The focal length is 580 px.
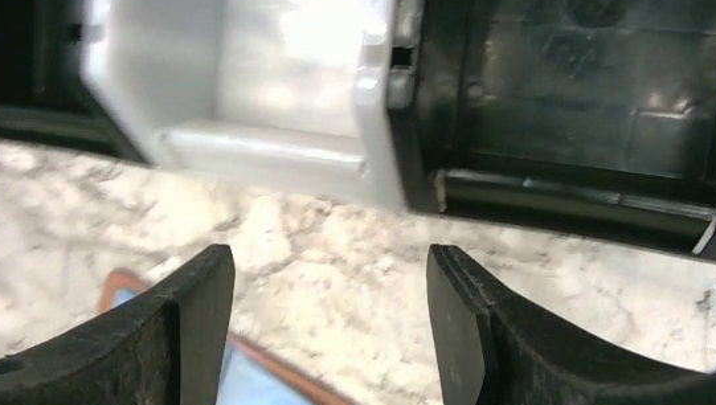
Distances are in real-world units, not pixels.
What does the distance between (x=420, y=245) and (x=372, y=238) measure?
23mm

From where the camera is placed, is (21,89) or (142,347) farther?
(21,89)

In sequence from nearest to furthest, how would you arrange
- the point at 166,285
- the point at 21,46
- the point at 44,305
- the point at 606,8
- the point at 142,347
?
the point at 142,347 < the point at 166,285 < the point at 606,8 < the point at 21,46 < the point at 44,305

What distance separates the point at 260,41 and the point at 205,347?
7.54 inches

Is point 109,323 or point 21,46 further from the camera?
point 21,46

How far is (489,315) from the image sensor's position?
96 millimetres

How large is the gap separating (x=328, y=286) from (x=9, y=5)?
0.740 feet

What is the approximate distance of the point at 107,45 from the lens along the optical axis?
8.43 inches

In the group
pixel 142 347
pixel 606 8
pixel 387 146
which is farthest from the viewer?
pixel 606 8

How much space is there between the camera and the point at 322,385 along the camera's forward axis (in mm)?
288

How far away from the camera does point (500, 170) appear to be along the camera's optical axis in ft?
0.691

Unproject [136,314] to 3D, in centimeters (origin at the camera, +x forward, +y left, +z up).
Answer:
(9.6, 3.7, -1.9)

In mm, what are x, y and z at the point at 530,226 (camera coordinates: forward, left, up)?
(211, -63, -9)

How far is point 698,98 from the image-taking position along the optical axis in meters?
0.217

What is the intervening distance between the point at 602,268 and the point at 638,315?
2.4 centimetres

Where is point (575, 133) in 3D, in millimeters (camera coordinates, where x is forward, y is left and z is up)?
(234, -89, 29)

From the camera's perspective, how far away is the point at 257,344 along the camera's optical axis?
29.9 centimetres

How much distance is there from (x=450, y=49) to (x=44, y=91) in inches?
9.44

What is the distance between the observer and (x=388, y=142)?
195 mm

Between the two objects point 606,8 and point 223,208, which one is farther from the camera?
point 223,208

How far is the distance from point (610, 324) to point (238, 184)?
184 mm

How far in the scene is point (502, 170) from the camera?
211mm

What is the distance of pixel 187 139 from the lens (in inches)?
9.68
